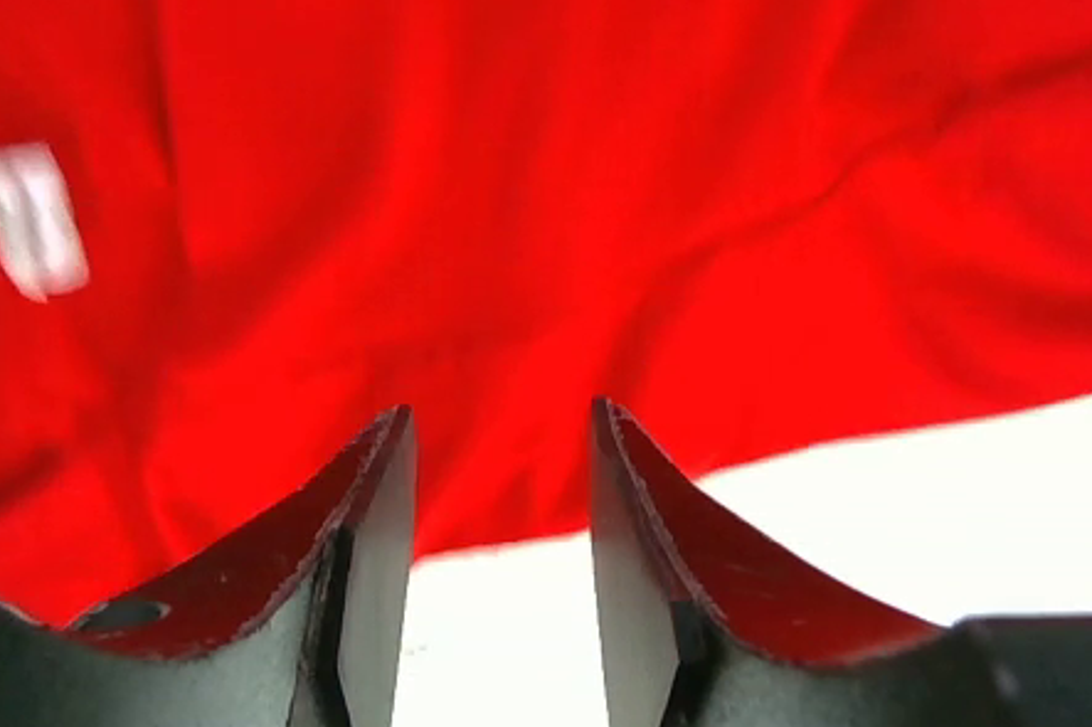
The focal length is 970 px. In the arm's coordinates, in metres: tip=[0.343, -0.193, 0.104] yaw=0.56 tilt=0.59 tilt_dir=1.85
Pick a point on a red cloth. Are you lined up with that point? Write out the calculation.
Red cloth: at (775, 82)
Going straight down, the gripper lands at: (437, 283)
Error right in the image ≈ 0.081 m
Error up in the image ≈ 0.044 m
Image right, in the arm's axes = (cos(yaw), sin(yaw)) = (cos(0.56), sin(0.56)) = (0.847, 0.531)
Image up, in the arm's axes = (-sin(yaw), cos(yaw)) = (-0.531, 0.847)
Move = error right × image right + error up × image up = 0.081 × (0.847, 0.531) + 0.044 × (-0.531, 0.847) = (0.045, 0.080) m
Target = tip + move = (0.343, -0.193) + (0.045, 0.080) = (0.388, -0.113) m
Distance to move = √(0.045² + 0.080²) = 0.092 m
Lined up (within 0.02 m)? 0.092 ≥ 0.02, so no
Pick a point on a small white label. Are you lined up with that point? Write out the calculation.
Small white label: at (18, 183)
Going straight down, the gripper lands at: (437, 283)
Error right in the image ≈ -0.091 m
Error up in the image ≈ 0.025 m
Image right, in the arm's axes = (cos(yaw), sin(yaw)) = (cos(0.56), sin(0.56)) = (0.847, 0.531)
Image up, in the arm's axes = (-sin(yaw), cos(yaw)) = (-0.531, 0.847)
Move = error right × image right + error up × image up = -0.091 × (0.847, 0.531) + 0.025 × (-0.531, 0.847) = (-0.090, -0.027) m
Target = tip + move = (0.343, -0.193) + (-0.090, -0.027) = (0.253, -0.220) m
Distance to move = √((-0.090)² + (-0.027)²) = 0.094 m
Lined up (within 0.02 m)? 0.094 ≥ 0.02, so no
